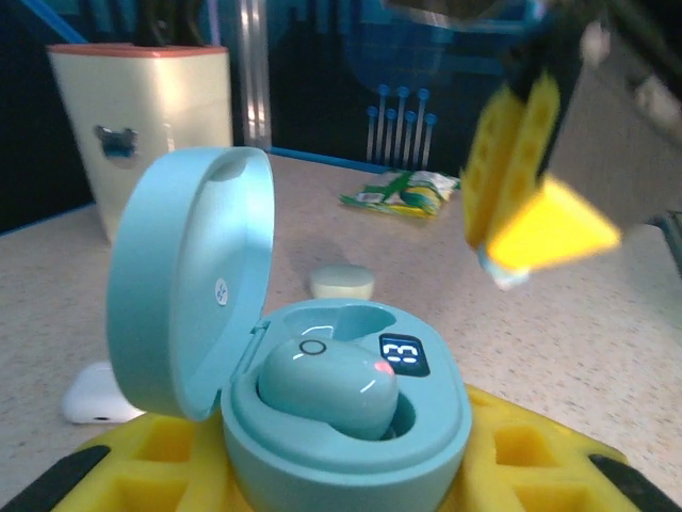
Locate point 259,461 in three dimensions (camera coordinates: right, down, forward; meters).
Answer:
(-0.010, 0.026, 0.052)

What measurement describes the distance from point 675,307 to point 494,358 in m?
0.212

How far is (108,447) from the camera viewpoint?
0.200ft

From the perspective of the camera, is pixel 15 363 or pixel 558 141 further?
pixel 15 363

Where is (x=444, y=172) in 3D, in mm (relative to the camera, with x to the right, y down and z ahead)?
(186, -149, 743)

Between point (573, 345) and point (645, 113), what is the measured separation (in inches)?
10.51

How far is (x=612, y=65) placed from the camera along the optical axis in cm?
12.1

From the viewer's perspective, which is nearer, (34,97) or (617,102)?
(617,102)

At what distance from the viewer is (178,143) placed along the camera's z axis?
0.389m

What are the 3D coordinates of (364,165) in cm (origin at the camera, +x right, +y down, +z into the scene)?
(4.6, -16.9, 78.6)

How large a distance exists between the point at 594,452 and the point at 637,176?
0.100 meters

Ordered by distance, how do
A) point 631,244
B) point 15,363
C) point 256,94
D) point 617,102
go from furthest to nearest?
point 256,94 → point 631,244 → point 15,363 → point 617,102

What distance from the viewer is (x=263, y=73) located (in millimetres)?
811

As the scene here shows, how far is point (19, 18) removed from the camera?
0.479m

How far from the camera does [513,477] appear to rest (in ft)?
0.180

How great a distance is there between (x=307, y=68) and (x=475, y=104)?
1.049ft

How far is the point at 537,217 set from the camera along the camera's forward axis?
13.2cm

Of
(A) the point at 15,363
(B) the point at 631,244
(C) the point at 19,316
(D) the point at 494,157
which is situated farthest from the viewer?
(B) the point at 631,244

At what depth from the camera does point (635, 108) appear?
12.1 cm

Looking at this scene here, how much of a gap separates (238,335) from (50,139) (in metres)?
0.605

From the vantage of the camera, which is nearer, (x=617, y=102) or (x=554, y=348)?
(x=617, y=102)

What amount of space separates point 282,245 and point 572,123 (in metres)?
0.382

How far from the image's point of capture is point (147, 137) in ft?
1.244
